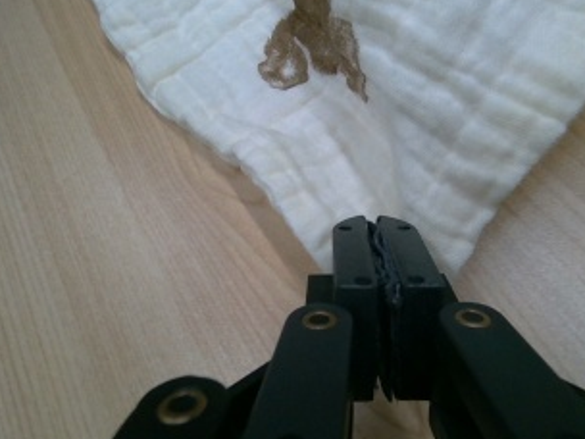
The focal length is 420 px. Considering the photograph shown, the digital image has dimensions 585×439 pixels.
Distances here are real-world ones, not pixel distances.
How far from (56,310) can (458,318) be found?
117 millimetres

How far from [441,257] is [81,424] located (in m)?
0.103

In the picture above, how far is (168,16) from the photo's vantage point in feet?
0.547

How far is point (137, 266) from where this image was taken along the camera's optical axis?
13.0 cm

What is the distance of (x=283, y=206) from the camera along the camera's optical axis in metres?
0.110

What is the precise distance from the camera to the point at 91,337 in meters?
0.125

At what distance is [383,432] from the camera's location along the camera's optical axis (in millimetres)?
98

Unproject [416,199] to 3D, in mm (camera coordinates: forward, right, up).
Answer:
(96, 29, 5)

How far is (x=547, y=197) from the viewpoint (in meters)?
0.109

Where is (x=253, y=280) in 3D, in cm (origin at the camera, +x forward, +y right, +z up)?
(12.0, -1.1, -1.7)

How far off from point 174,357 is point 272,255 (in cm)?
3.8

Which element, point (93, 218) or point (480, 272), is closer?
point (480, 272)

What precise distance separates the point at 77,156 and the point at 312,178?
89mm

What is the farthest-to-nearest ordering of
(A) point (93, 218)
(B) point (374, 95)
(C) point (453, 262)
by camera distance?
1. (A) point (93, 218)
2. (B) point (374, 95)
3. (C) point (453, 262)

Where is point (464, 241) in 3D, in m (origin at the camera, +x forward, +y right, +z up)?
(0.091, 0.039, -0.005)

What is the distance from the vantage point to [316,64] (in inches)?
5.18

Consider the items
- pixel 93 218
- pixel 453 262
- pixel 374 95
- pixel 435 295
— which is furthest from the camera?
pixel 93 218

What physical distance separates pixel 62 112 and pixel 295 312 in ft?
0.441

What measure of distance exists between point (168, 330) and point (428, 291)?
0.257 ft

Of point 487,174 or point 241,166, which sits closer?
point 487,174

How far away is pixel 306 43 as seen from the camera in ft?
0.445

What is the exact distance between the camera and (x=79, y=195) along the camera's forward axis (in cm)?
14.5

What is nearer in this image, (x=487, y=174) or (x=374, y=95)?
(x=487, y=174)
